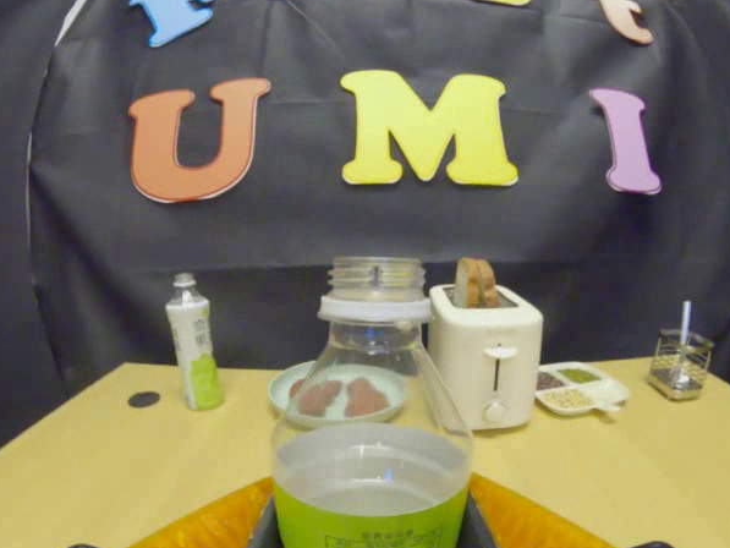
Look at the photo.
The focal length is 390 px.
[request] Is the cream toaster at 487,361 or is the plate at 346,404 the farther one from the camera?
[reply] The cream toaster
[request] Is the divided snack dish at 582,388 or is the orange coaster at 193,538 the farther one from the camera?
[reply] The divided snack dish
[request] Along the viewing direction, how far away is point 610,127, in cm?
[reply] 69.1 centimeters
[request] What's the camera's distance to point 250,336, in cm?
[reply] 72.6 centimeters
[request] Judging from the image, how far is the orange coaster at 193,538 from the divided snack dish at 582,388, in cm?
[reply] 59.1 centimeters
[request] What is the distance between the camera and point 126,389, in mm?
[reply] 567 millimeters
